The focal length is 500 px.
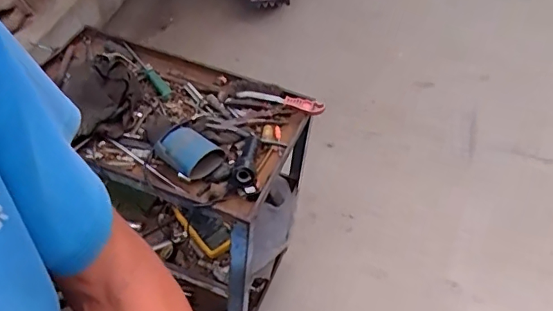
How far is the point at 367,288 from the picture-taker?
1750 millimetres

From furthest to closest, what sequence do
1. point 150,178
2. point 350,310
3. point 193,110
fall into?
point 350,310 > point 193,110 > point 150,178

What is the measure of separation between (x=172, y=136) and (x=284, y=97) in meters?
0.292

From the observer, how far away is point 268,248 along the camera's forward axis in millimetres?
1257

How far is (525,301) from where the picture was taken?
1978 millimetres

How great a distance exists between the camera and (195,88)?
1228mm

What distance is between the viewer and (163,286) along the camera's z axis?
40.1 cm

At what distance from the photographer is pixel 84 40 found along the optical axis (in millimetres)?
1292

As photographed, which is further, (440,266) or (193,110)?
(440,266)

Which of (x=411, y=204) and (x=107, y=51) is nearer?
(x=107, y=51)

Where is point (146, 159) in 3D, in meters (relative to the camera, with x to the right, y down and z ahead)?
(-0.275, 0.009, 1.064)

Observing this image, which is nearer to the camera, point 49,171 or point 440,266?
point 49,171

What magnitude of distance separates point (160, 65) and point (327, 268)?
37.19 inches

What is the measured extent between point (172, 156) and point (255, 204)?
18.9 cm

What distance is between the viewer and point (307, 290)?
173.0 centimetres

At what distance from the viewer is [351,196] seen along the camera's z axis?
191.3cm

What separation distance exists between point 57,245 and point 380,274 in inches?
62.51

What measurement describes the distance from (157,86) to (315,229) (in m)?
0.897

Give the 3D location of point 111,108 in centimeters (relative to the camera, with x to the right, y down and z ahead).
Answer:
(-36.1, -10.2, 110.5)

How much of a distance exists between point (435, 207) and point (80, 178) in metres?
1.680

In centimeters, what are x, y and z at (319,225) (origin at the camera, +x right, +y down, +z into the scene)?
(15.9, 26.0, 188.3)

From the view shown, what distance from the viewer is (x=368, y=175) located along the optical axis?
1.932 metres

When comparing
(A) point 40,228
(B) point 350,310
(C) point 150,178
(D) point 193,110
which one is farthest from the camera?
(B) point 350,310
